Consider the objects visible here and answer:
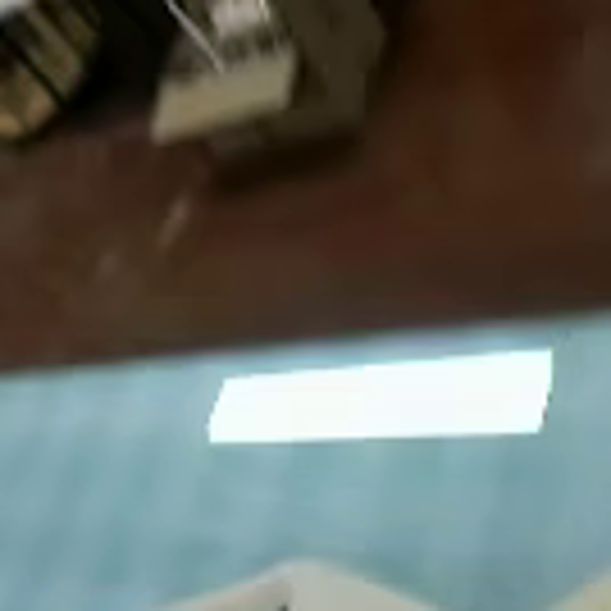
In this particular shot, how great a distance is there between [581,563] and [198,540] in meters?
0.254

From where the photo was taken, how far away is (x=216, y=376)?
27.85 inches

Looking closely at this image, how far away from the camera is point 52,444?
2.560 feet

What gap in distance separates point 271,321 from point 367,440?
0.517ft

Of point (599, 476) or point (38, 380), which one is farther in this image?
point (38, 380)

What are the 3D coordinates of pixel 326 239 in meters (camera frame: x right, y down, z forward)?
(0.014, -0.045, 0.736)

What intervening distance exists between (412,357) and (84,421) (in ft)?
0.931

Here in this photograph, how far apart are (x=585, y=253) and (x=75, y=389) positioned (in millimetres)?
406

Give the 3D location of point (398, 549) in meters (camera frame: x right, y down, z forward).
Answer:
(0.049, 0.128, 0.541)

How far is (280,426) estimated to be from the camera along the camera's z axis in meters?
0.645

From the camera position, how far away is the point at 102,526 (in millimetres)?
696

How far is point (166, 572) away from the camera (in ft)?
2.089

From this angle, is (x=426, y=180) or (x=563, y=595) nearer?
(x=563, y=595)

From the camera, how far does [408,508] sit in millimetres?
548

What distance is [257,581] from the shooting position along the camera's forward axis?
586 millimetres

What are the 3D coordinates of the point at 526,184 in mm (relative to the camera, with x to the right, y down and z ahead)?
(134, -73, 650)

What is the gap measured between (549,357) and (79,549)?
1.138 ft

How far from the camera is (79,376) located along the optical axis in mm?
808

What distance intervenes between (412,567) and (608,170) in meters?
0.258

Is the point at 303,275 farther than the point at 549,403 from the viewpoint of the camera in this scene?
Yes

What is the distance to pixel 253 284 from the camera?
75.7cm
